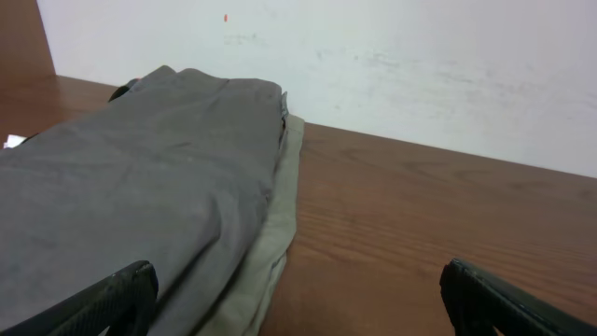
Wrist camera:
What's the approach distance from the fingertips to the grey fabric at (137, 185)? roughly 0.146m
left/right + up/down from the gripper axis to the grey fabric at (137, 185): left 0.135m; down 0.050m
